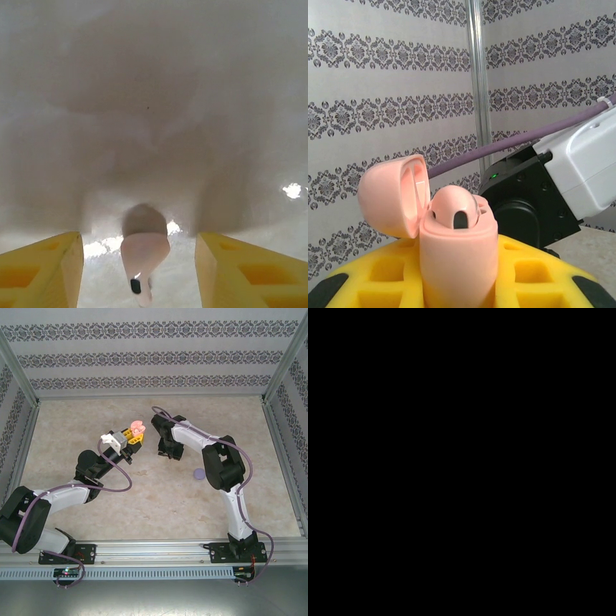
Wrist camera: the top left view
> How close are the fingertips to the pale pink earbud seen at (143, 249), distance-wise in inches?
~0.1 inches
